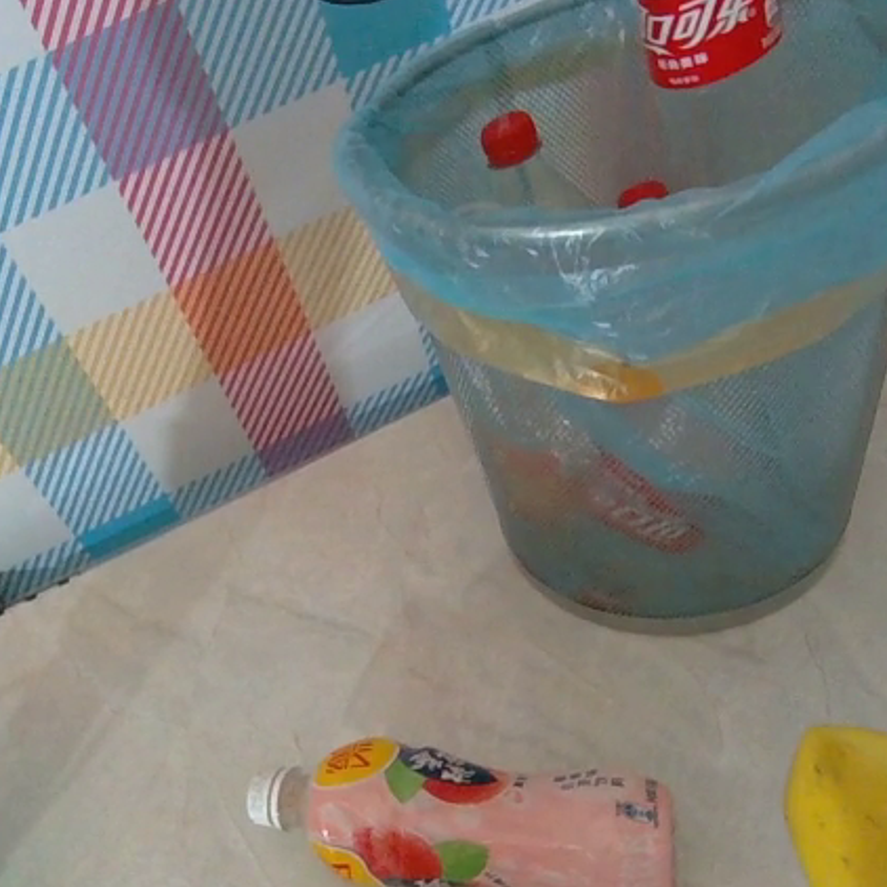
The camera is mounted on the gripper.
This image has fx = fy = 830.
how much do we translate the arm in the plane normal to the approach direction to target the bottle seen at (402,816)
[cm] A rough figure will do.
right by 2 cm, down by 24 cm

How far past the fingertips, in the pointing direction, is the bottle seen at (402,816)? [cm] A rough figure will do.
20 cm

